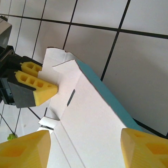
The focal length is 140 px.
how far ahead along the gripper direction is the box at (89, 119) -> Roughly 89 mm.
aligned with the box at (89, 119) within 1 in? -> no
